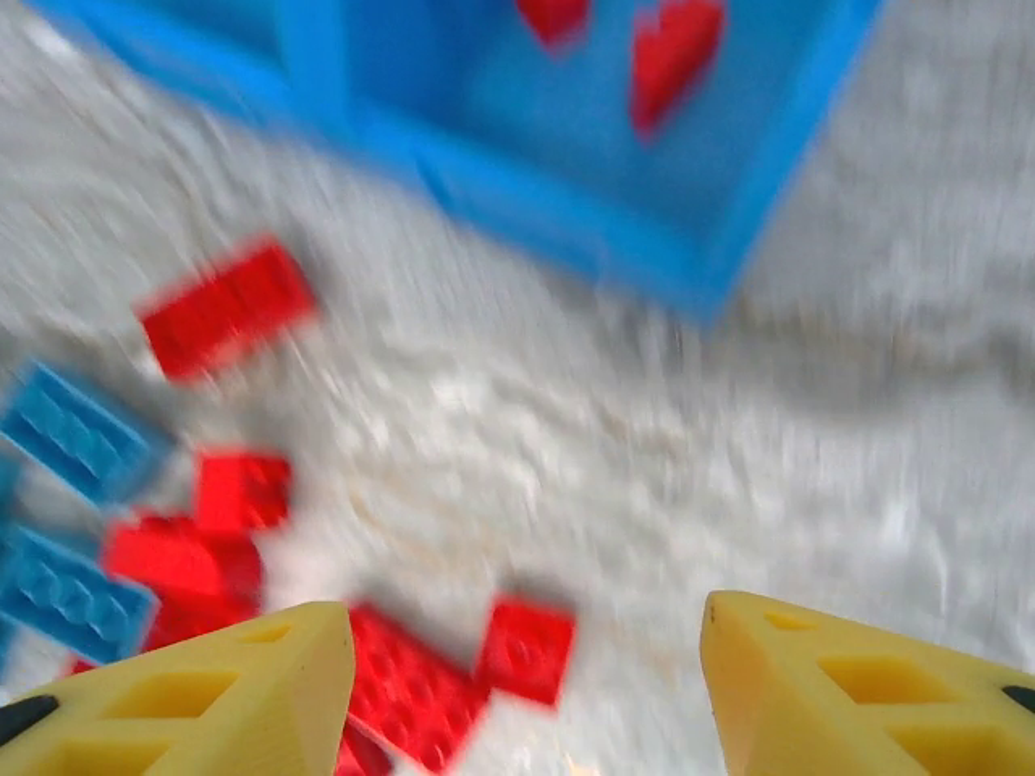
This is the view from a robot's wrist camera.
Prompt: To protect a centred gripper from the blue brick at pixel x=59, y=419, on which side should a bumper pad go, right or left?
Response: left

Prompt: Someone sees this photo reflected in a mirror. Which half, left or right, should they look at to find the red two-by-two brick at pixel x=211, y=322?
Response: right

